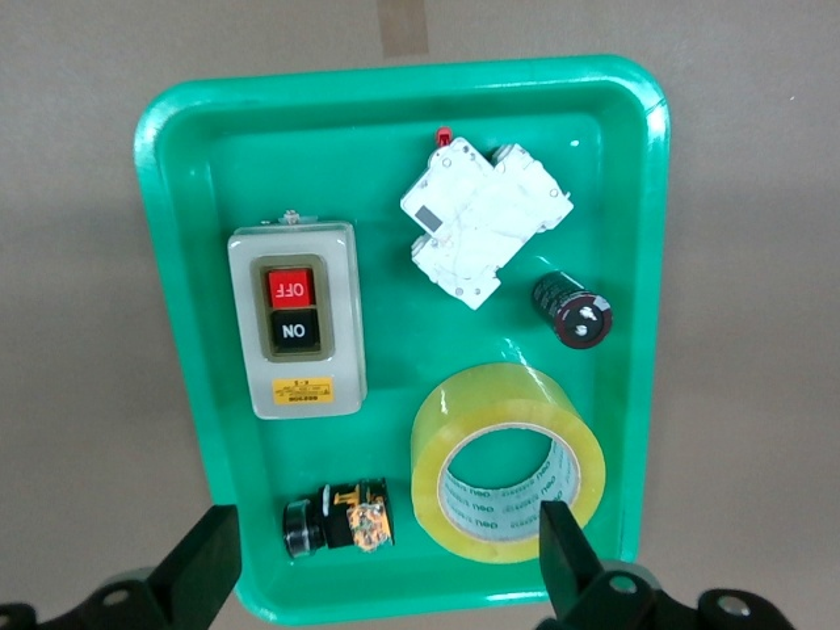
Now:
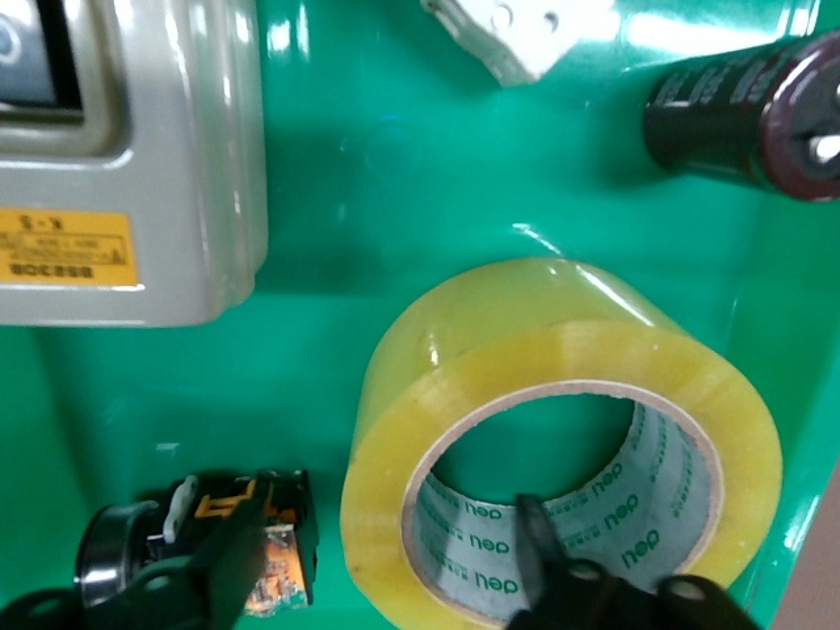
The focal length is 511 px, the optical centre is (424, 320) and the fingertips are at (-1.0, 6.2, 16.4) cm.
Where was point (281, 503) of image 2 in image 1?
[375, 494]
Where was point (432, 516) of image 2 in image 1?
[452, 494]
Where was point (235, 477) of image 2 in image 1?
[348, 483]
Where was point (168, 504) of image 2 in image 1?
[321, 498]
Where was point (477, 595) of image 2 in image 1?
[477, 528]
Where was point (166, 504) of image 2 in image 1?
[318, 499]
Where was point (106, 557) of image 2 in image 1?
[296, 525]
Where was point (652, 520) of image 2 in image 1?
[560, 486]
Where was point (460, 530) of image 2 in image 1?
[467, 502]
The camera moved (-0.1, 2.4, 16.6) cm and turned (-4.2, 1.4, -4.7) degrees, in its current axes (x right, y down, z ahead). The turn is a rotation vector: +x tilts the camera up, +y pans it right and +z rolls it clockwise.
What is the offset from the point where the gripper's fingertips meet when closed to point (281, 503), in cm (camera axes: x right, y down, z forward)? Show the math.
In image 1: (375, 494)
Lens distortion: small
Without the rotation = (375, 494) rotated by (4.2, -1.4, 4.7) degrees = (351, 449)
Disparity in x = 351 − 281 = 70 px
Pixels from centre = 351 − 424 = -73 px
Depth = (focal length × move right − pixels from centre × move ahead) ÷ disparity = (511 × (-0.1) − (-73) × 16.6) ÷ 70 = (-51.1 − (-1211.8)) ÷ 70 = 1160.7 ÷ 70 = 16.6 cm
Right of the camera = (x − centre x) × depth ÷ focal length = (281 − 424) × 16.6 ÷ 511 = -4.6 cm
Down from the camera = (y − centre y) × depth ÷ focal length = (503 − 320) × 16.6 ÷ 511 = 5.9 cm
Offset = (right, down, depth) − fingertips = (-4.6, 5.9, 16.6) − (-1.0, 6.2, 16.4) = (-3.6, -0.3, 0.2) cm
Between the fingers? maybe
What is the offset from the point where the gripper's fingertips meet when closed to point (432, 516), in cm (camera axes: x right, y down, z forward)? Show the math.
In image 1: (452, 494)
Lens distortion: small
Without the rotation = (452, 494) rotated by (4.2, -1.4, 4.7) degrees = (427, 454)
Disparity in y = 454 − 516 = -62 px
Pixels from centre = 454 − 320 = 134 px
Depth = (focal length × move down − pixels from centre × move ahead) ÷ disparity = (511 × 2.4 − 134 × 16.6) ÷ (-62) = (1226.4 − 2224.4) ÷ (-62) = -998 ÷ (-62) = 16.1 cm
Right of the camera = (x − centre x) × depth ÷ focal length = (432 − 424) × 16.1 ÷ 511 = 0.3 cm
Down from the camera = (y − centre y) × depth ÷ focal length = (516 − 320) × 16.1 ÷ 511 = 6.2 cm
Offset = (right, down, depth) − fingertips = (0.3, 6.2, 16.1) − (-1.0, 6.2, 16.4) = (1.3, 0.0, -0.3) cm
Between the fingers? yes
